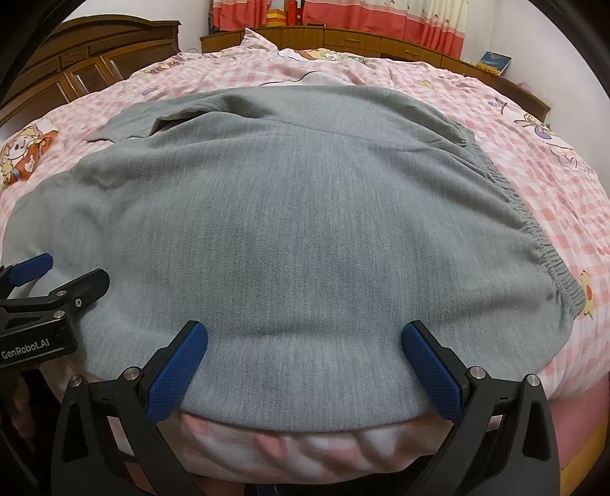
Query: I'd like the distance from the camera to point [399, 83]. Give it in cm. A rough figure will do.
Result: 38 cm.
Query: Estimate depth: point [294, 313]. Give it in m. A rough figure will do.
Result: About 0.10 m from the camera.
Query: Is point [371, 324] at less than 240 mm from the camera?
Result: yes
